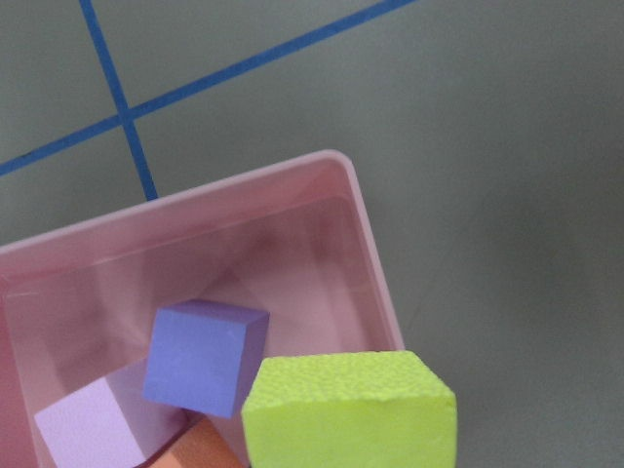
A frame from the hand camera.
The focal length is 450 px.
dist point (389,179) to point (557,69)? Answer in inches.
5.6 in
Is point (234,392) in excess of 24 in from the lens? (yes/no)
no
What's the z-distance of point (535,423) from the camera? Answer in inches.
12.5 in
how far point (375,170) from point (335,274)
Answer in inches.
3.3 in
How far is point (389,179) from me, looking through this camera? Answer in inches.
13.2 in
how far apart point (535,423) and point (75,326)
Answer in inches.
14.2 in
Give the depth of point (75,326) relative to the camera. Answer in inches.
14.5 in
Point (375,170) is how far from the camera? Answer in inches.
13.3 in
